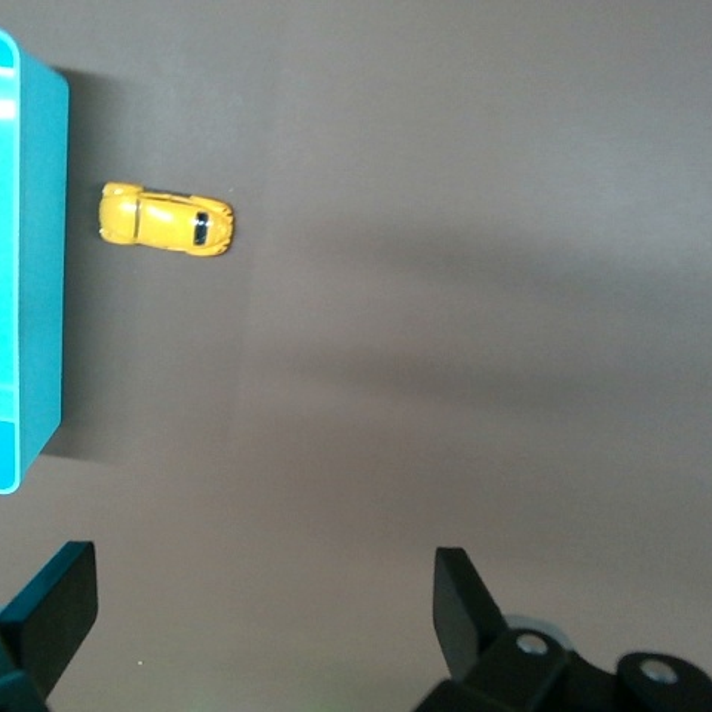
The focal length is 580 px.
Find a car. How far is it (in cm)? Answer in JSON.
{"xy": [166, 221], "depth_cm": 44.6}
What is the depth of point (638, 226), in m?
0.466
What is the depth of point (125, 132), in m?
0.452
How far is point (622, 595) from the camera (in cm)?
57.3
